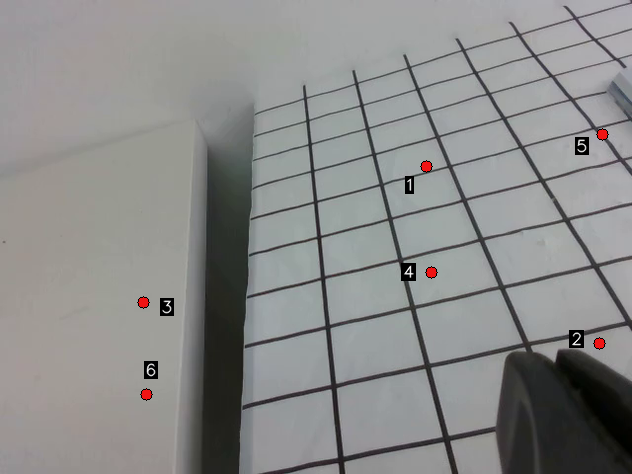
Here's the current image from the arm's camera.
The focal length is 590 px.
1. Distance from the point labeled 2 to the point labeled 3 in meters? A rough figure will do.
0.28 m
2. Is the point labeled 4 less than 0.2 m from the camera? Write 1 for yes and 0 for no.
0
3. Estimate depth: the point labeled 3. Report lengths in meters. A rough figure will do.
0.41 m
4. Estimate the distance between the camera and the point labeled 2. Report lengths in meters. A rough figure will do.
0.29 m
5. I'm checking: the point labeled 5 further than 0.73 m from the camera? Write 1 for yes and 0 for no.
0
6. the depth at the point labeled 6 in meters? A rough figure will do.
0.35 m
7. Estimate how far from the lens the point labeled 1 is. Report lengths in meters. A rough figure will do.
0.43 m
